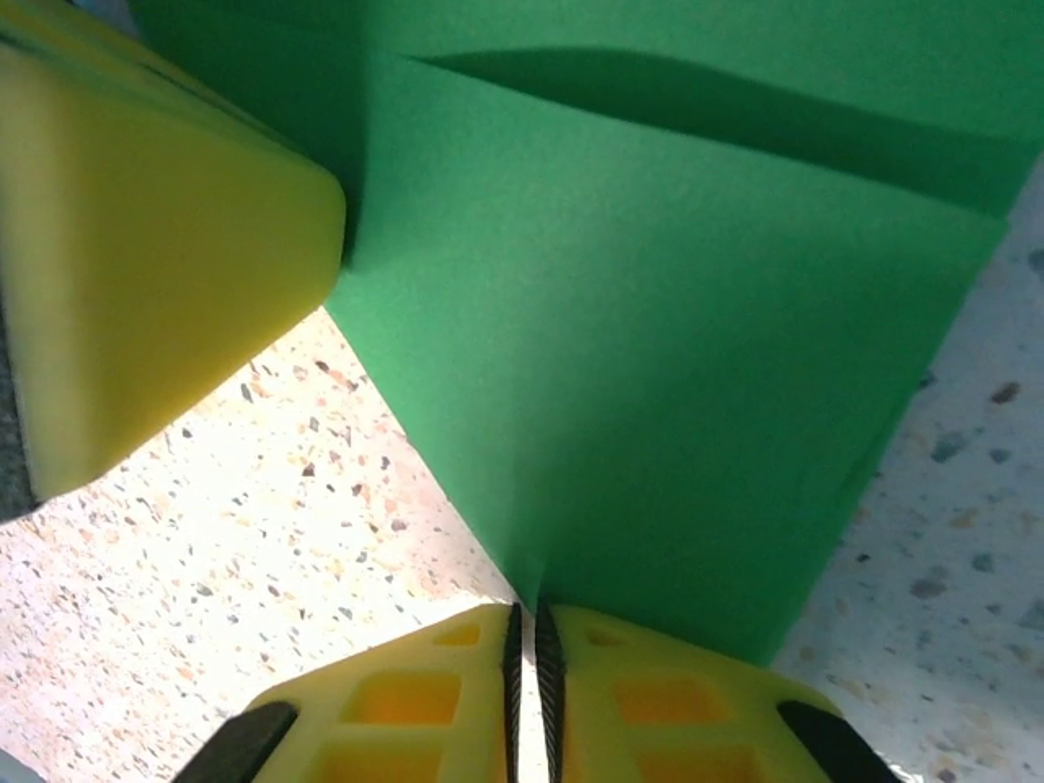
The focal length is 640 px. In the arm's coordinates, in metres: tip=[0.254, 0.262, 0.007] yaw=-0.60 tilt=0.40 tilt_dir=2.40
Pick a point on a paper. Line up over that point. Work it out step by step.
Paper: pixel (685, 327)
Going straight down, the gripper lands at: (533, 635)
Gap right in the picture ≈ 0.018 m
Gap up in the picture ≈ 0.048 m
Picture right, in the arm's axes = (cos(yaw), sin(yaw)) = (cos(-0.60), sin(-0.60)) = (0.825, -0.565)
Picture up, in the arm's axes = (-sin(yaw), cos(yaw)) = (0.565, 0.825)
Move = gap right * picture right + gap up * picture up = 0.018 * (0.825, -0.565) + 0.048 * (0.565, 0.825) = (0.042, 0.029) m
New position = tip + move = (0.254, 0.262) + (0.042, 0.029) = (0.296, 0.291) m
Length of the move = sqrt(0.042^2 + 0.029^2) = 0.051 m
Lined up before moving (within 0.02 m)? 0.051 >= 0.02, so no
